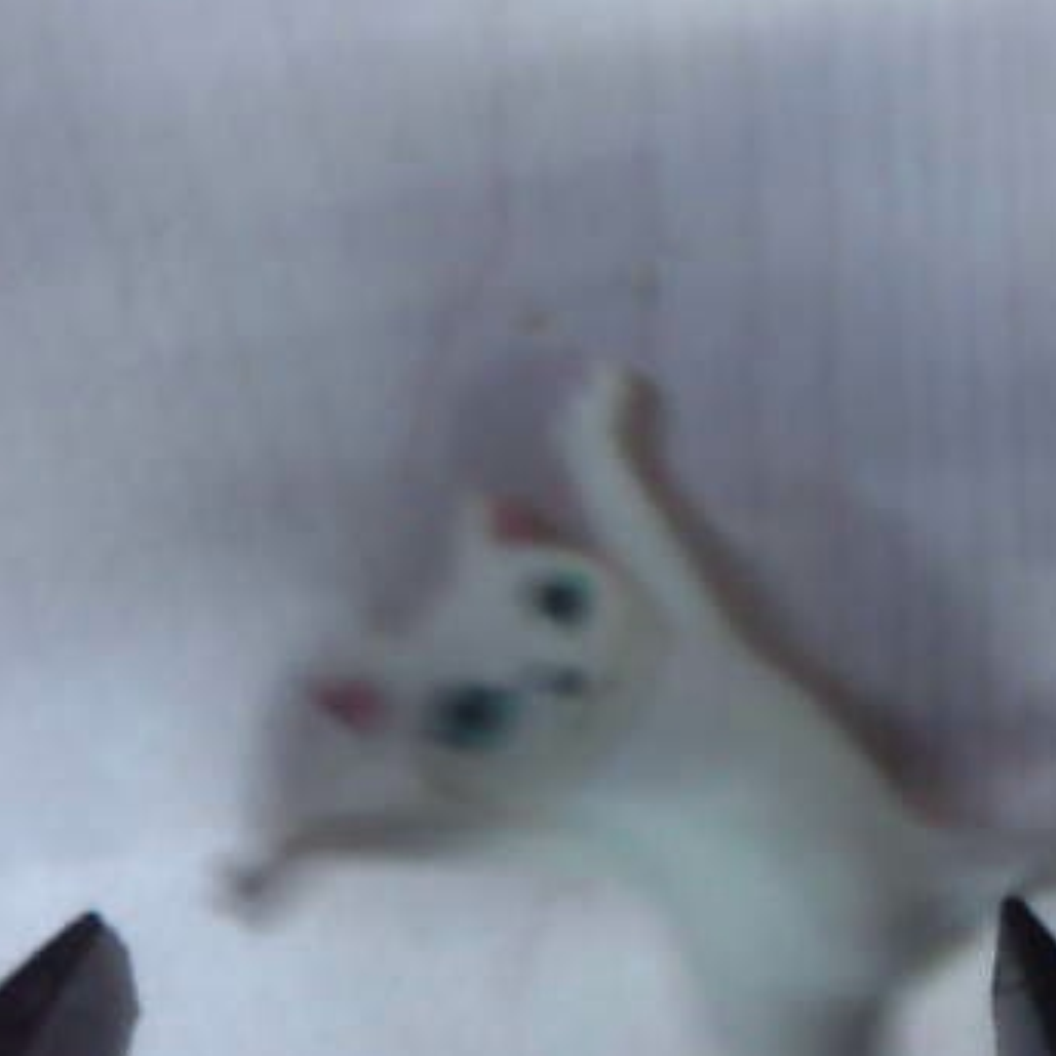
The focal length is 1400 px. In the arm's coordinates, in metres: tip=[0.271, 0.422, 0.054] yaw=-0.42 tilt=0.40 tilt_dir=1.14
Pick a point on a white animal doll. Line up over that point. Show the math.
White animal doll: at (681, 783)
Where the gripper would land: (591, 806)
Error right in the picture ≈ 0.008 m
Error up in the picture ≈ 0.002 m
Picture right, in the arm's axes = (cos(yaw), sin(yaw)) = (cos(-0.42), sin(-0.42)) = (0.913, -0.408)
Picture up, in the arm's axes = (-sin(yaw), cos(yaw)) = (0.408, 0.913)
Move = error right × picture right + error up × picture up = 0.008 × (0.913, -0.408) + 0.002 × (0.408, 0.913) = (0.008, -0.001) m
New position = tip + move = (0.271, 0.422) + (0.008, -0.001) = (0.279, 0.421) m
Distance to move = √(0.008² + (-0.001)²) = 0.008 m
Already lined up (within 0.02 m)? 0.008 < 0.02, so yes
